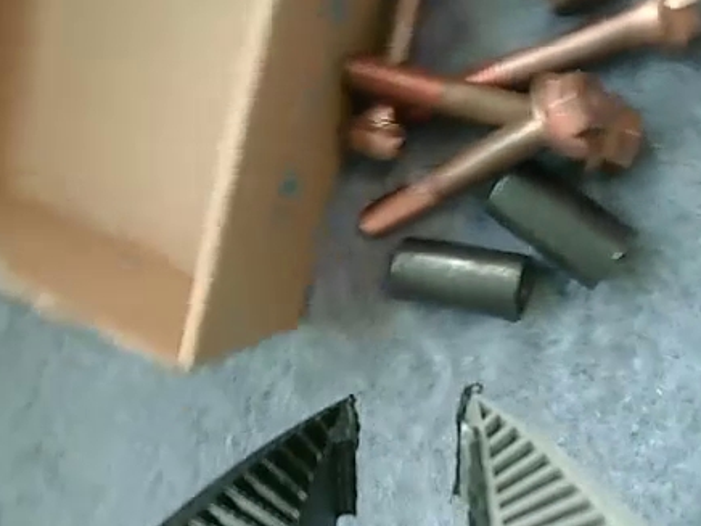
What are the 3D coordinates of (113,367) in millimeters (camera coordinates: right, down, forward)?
(-85, 38, 268)

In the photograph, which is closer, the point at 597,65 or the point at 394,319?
the point at 597,65

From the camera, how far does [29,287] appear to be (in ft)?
0.66

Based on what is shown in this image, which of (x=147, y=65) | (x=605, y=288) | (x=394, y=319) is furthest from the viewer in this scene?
(x=147, y=65)

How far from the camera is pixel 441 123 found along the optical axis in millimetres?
199

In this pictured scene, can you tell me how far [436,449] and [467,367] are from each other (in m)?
0.03

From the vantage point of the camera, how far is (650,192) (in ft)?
0.58

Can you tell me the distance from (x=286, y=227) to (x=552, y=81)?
0.254ft

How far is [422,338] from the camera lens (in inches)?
8.24

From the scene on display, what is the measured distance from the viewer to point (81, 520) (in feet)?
0.94

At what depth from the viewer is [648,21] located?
162mm

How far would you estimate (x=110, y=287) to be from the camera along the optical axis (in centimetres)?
21.2

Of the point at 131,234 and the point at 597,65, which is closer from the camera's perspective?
the point at 597,65

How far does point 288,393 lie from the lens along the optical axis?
234 mm

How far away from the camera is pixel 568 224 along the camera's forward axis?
17.3 centimetres

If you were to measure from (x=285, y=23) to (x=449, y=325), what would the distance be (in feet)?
0.30

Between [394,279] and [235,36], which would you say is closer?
[394,279]

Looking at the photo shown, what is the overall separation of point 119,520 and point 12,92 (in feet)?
0.53

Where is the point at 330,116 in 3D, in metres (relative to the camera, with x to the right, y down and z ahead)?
(-0.005, -0.039, 0.196)

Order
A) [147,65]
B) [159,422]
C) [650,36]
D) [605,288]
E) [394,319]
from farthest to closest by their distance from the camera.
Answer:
[159,422], [147,65], [394,319], [605,288], [650,36]

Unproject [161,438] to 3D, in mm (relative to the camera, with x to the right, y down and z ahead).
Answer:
(-67, 63, 262)

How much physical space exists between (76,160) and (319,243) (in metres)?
0.10

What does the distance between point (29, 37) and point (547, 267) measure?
193mm
